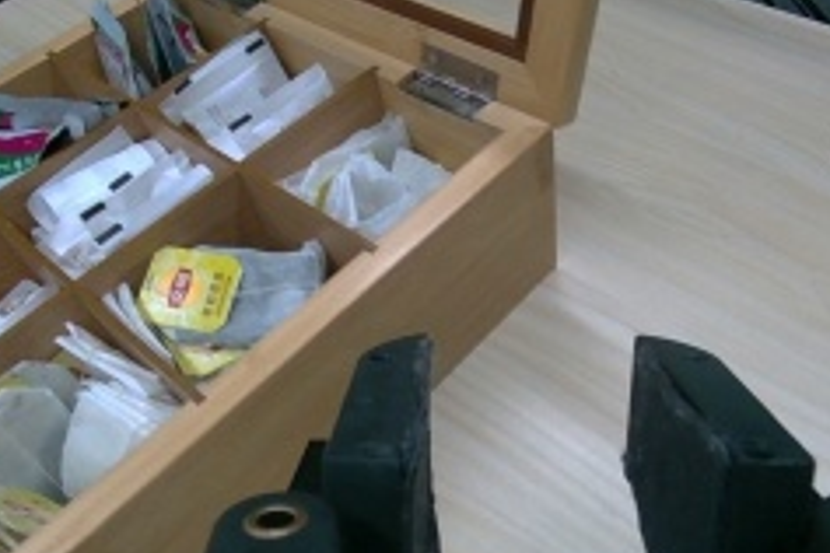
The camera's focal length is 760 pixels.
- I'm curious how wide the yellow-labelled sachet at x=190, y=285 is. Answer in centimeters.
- About 3.2 cm.
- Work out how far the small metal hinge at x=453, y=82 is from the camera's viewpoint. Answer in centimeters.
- Depth: 28.7 cm.
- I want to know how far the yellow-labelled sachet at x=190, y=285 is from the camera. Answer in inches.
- Somewhere near 10.1 in.
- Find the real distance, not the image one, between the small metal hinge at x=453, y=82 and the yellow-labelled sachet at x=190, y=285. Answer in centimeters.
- They're about 12.3 cm apart.
